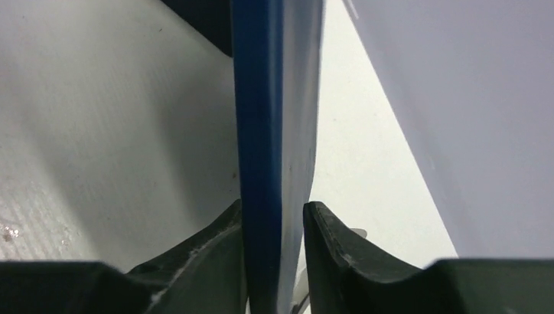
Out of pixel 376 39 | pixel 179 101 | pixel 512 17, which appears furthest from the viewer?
pixel 376 39

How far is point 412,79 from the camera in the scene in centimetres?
47.2

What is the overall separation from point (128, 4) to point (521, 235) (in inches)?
20.60

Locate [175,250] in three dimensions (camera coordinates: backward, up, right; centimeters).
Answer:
(-8.8, -2.5, -2.7)

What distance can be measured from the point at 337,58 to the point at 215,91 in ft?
0.65

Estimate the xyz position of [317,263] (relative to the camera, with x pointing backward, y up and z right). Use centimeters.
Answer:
(-9.6, -3.1, 1.2)

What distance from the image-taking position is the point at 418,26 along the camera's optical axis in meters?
0.45

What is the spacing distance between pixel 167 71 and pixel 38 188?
10.8cm

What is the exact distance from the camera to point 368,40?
0.48 meters

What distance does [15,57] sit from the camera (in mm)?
170

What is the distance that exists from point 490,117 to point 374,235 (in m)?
0.24

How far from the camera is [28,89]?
6.63 inches

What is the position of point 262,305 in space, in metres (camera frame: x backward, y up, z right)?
(-0.114, -0.052, -0.005)

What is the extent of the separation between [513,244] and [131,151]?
499mm

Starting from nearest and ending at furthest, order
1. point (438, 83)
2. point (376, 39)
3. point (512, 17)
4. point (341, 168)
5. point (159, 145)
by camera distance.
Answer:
point (159, 145) < point (341, 168) < point (512, 17) < point (438, 83) < point (376, 39)

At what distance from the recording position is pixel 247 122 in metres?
0.09

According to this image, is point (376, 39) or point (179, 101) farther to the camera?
point (376, 39)

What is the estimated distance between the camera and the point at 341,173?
1.067 feet

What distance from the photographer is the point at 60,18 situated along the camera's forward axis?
0.19 meters

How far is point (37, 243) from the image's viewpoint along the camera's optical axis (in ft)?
0.49

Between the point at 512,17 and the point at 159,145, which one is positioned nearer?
the point at 159,145

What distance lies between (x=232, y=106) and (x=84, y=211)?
128mm

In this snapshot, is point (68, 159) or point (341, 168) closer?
point (68, 159)
